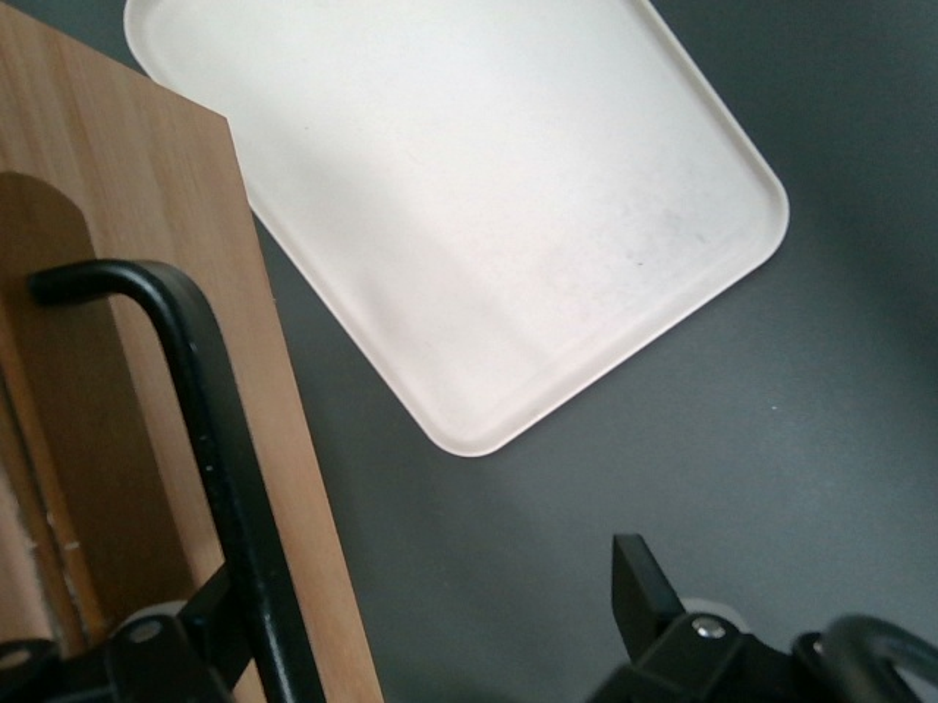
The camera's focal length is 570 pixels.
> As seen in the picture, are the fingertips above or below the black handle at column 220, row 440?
Below
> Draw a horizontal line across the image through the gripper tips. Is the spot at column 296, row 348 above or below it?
Above
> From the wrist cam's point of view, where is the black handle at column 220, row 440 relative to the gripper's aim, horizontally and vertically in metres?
Left: 0.041m / up: 0.041m
